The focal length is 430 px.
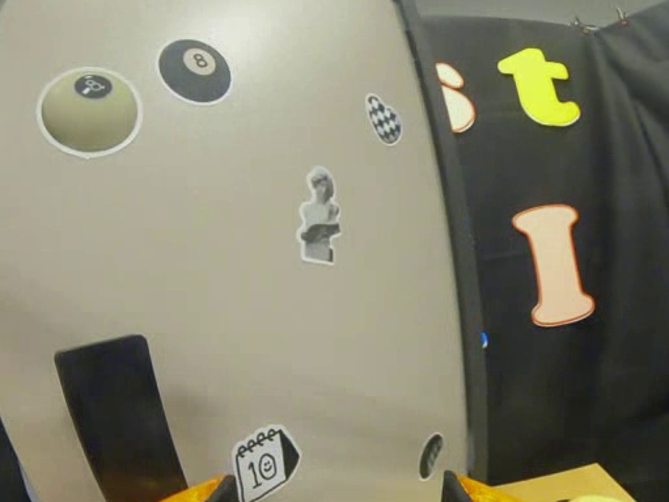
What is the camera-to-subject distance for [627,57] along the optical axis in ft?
2.881

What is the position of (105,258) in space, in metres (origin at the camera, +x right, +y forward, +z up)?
(-0.087, 0.142, -0.001)

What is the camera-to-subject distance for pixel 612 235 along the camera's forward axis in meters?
0.889

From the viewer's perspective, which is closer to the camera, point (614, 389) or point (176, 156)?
point (176, 156)

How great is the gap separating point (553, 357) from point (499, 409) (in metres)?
0.191

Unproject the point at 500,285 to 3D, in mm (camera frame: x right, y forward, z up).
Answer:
(375, 887, -78)

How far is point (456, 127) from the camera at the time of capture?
0.950 m

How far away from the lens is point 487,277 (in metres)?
0.889

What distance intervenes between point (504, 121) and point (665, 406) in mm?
903

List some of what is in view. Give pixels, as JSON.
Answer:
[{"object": "black handle", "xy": [119, 420]}]

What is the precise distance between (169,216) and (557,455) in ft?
3.490

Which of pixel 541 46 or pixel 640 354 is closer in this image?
pixel 640 354

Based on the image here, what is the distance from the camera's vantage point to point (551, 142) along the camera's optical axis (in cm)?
94.3

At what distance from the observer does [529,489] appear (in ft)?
2.261

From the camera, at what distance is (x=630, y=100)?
0.909 meters

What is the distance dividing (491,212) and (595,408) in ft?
1.991

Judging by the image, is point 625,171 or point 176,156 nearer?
point 176,156

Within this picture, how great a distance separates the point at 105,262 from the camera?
0.142 m
